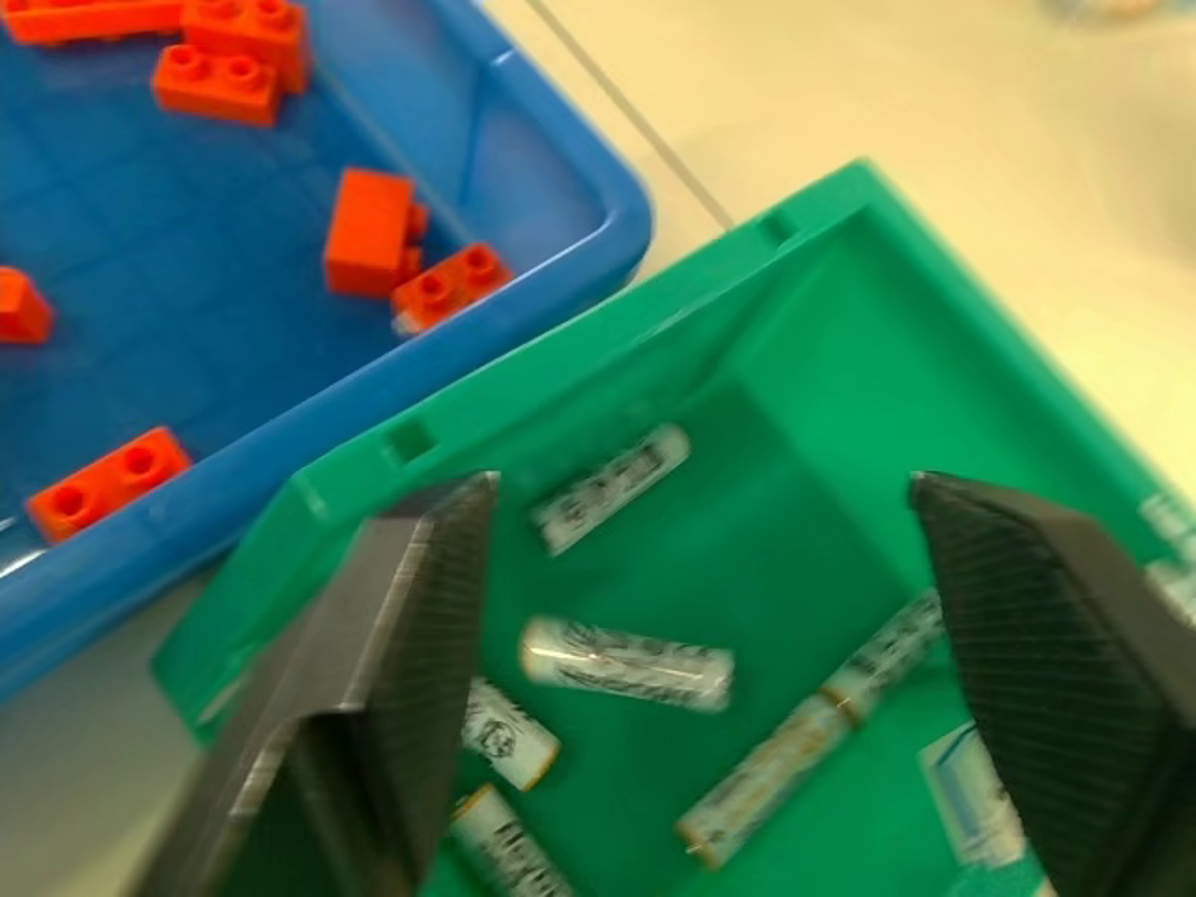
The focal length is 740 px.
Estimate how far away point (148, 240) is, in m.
0.217
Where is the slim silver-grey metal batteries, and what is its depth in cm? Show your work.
Position in the image: (626, 660)
Edge pixels: (521, 645), (730, 685)
Span in the image = √((730 - 521)² + (685 - 645)²) = 213 px
Actual span ≈ 5.7 cm
Distance = focal length × actual span / span in the image = 740 × 5.7 / 213 = 19.8 cm
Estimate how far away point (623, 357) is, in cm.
14.0
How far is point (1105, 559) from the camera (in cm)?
6.9
